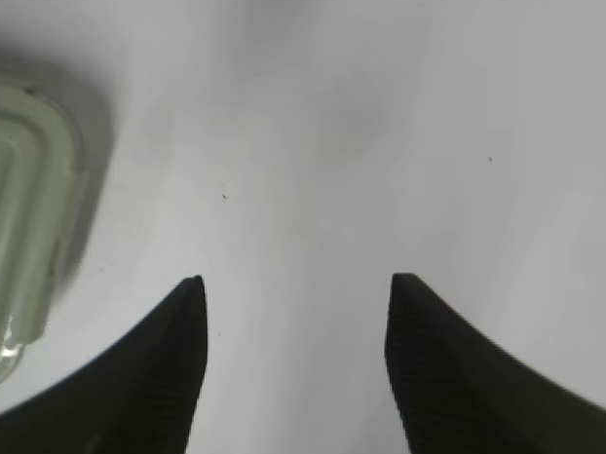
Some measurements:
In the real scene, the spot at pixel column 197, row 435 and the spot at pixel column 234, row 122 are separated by 19.1 cm, point to point.
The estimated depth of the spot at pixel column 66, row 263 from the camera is 26.9 cm.
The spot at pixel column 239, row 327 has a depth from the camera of 29.4 cm.
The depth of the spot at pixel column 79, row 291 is 27.2 cm.
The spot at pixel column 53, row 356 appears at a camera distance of 27.5 cm.
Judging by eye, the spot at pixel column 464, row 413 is 7.6 cm from the camera.
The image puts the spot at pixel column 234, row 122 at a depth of 27.6 cm.
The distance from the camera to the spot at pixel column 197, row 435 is 29.9 cm.
